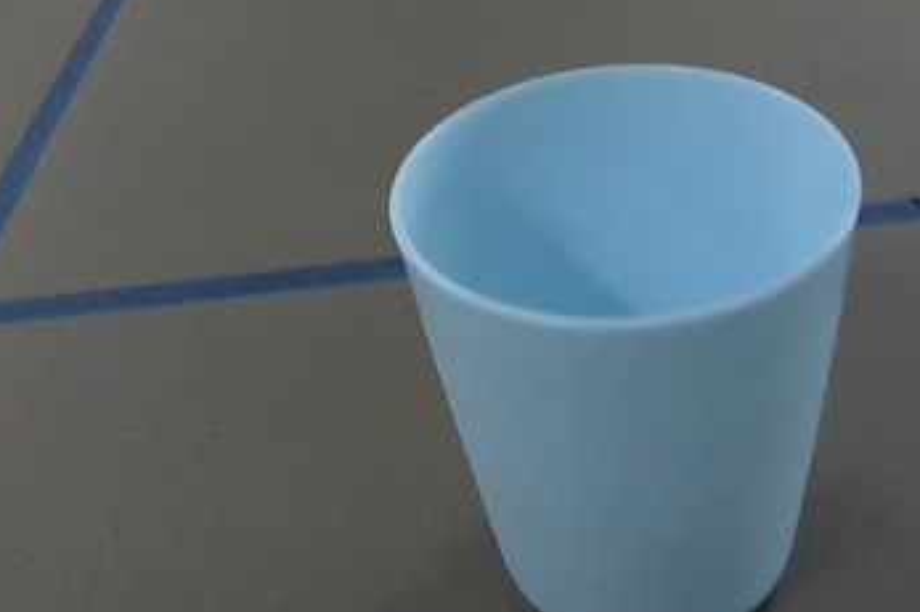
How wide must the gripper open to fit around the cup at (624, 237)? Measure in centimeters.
6.6
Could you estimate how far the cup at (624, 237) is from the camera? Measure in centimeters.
24.4
